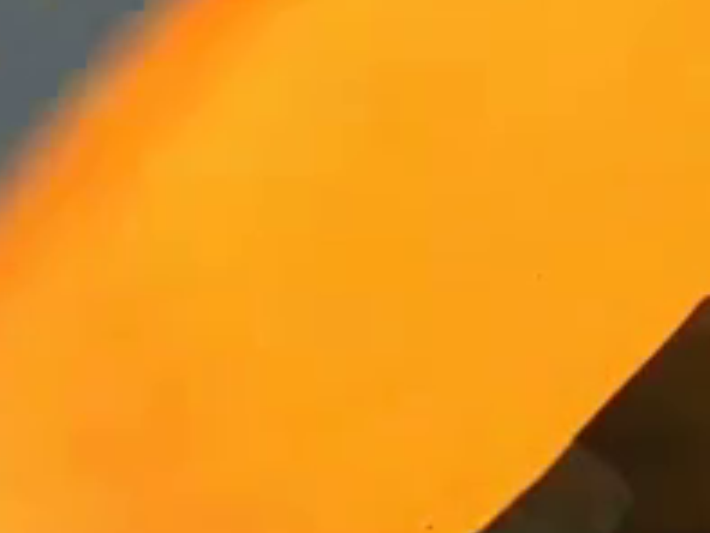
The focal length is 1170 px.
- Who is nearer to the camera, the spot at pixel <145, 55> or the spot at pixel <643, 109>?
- The spot at pixel <643, 109>
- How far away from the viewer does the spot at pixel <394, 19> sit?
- 201 mm
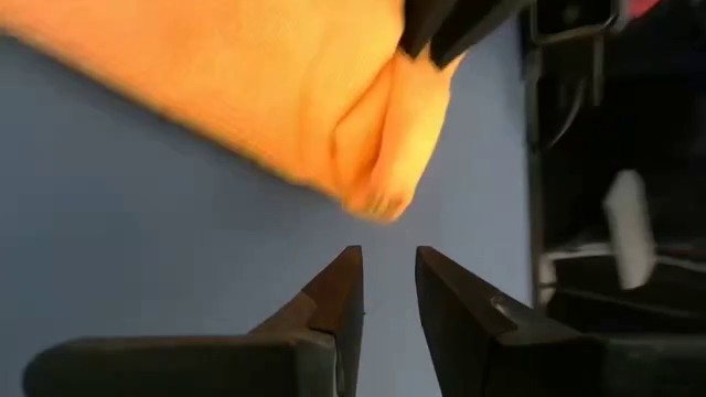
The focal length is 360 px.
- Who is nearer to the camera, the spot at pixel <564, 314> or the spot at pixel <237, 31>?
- The spot at pixel <237, 31>
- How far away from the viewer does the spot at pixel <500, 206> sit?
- 244 mm
